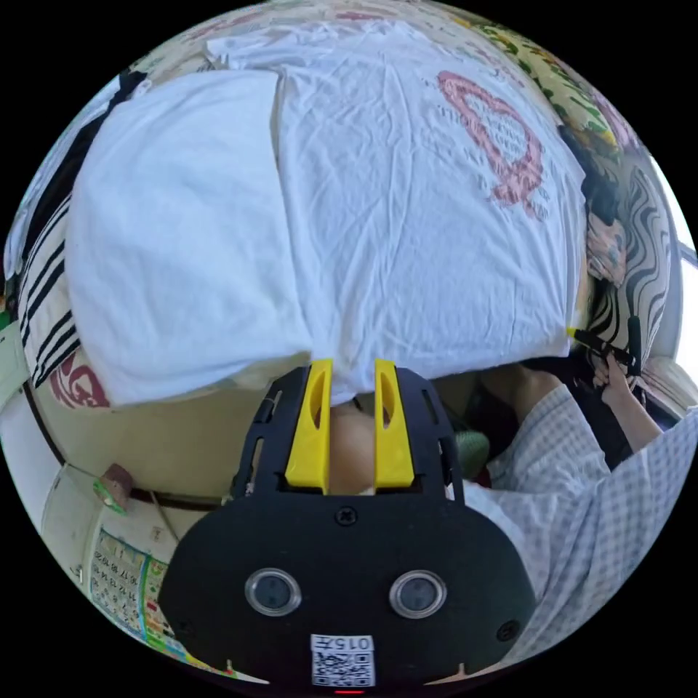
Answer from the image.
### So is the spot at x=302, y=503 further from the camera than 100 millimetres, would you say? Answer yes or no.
no

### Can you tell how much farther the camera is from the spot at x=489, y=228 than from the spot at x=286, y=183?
Approximately 80 millimetres.

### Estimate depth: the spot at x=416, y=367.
303 millimetres or so.

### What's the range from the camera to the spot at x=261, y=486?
Maybe 56 millimetres.

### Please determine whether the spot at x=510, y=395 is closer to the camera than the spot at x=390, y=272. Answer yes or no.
no

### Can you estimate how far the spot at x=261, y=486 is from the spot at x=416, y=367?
My estimate is 279 millimetres.

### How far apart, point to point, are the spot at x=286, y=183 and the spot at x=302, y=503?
About 247 millimetres apart.

